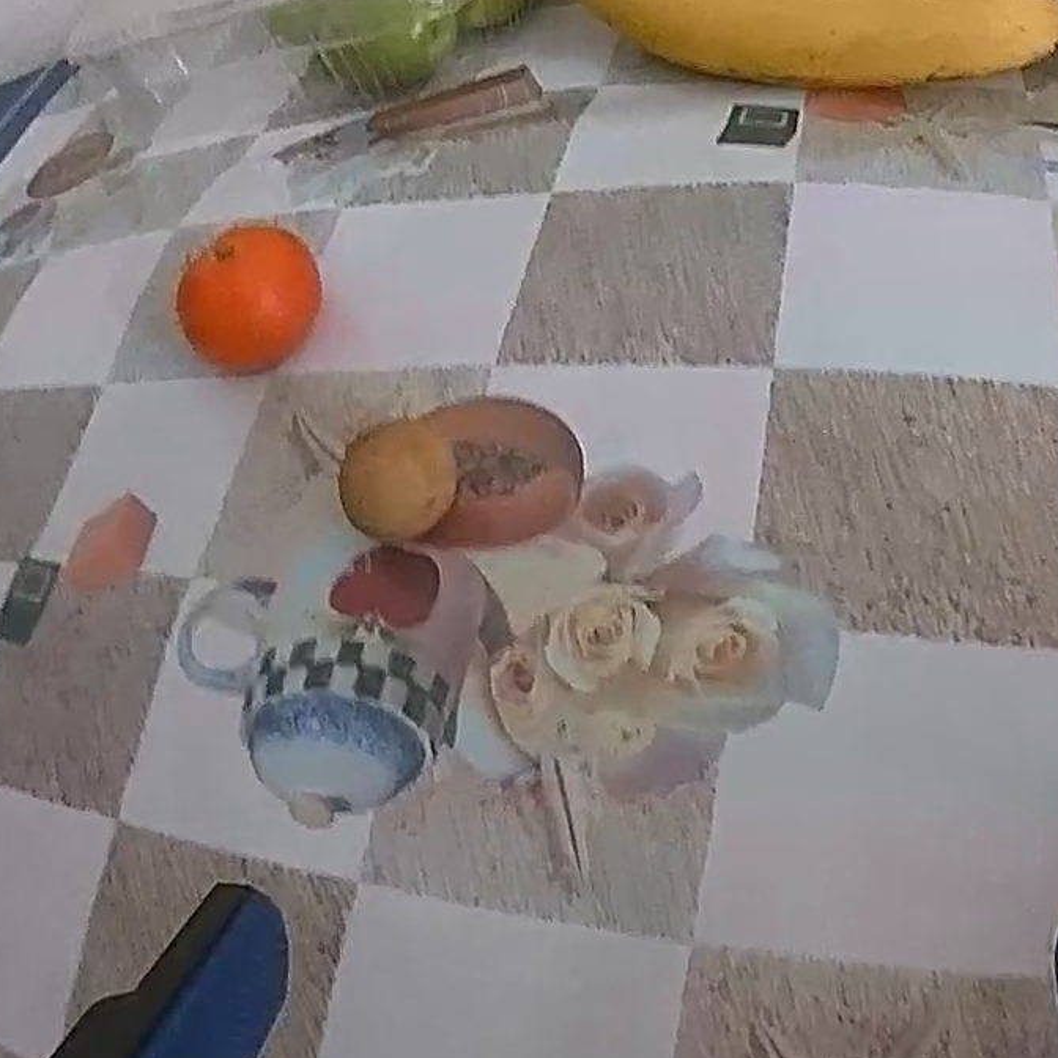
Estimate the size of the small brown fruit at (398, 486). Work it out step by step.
Physical size ~ 2.6 cm
Edge pixels: (398, 419), (398, 542)
Apparent size = 542 - 419 = 123 px
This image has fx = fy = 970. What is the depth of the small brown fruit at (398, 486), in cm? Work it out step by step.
Depth = focal length * physical size / apparent size = 970 * 2.6 / 123 = 20.5 cm
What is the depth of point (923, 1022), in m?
0.149
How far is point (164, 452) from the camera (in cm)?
23.5
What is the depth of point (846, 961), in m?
0.156
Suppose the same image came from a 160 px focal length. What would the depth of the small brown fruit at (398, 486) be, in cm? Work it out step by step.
Depth = focal length * physical size / apparent size = 160 * 2.6 / 123 = 3.4 cm
